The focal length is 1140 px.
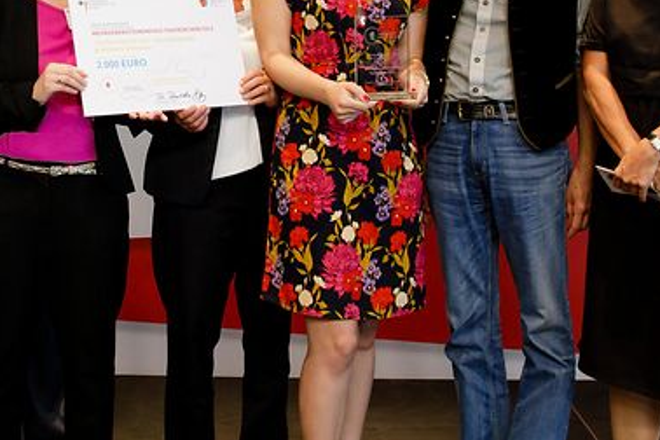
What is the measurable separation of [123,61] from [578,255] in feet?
8.66

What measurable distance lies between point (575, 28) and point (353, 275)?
0.86 metres

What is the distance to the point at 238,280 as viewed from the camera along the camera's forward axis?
3.07 metres

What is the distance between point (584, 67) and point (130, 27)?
114 centimetres

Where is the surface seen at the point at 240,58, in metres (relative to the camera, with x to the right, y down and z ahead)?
(-0.22, -0.39, 2.75)

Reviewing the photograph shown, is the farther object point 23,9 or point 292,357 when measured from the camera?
point 292,357

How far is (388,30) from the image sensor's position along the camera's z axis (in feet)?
9.01

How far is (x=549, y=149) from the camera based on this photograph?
2913mm

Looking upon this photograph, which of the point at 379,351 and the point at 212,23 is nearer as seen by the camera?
the point at 212,23

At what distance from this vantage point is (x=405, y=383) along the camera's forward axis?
15.5 ft

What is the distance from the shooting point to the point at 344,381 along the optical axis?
2.90 m

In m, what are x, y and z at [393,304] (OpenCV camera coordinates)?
(0.15, 0.20, 2.80)

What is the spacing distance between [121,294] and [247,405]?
53 cm

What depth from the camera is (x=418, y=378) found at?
483 centimetres

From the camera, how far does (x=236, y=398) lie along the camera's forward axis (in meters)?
4.44

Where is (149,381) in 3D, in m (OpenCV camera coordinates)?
(-0.74, 0.66, 4.66)

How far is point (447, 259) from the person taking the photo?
3.04 meters

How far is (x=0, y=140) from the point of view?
2.63 metres

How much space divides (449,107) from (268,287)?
2.14ft

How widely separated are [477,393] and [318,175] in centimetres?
80
